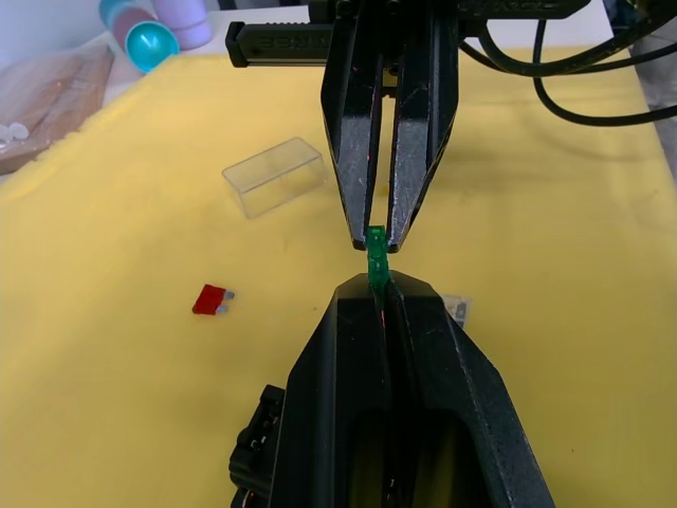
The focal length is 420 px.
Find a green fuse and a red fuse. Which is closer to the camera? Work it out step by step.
Green fuse: pixel (378, 257), depth ≈ 9.0 cm
Red fuse: pixel (213, 302), depth ≈ 22.9 cm
Depths: 9.0 < 22.9
Closer to the camera: green fuse
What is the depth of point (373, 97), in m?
0.105
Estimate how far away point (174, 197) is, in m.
0.310
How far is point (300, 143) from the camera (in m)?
0.321
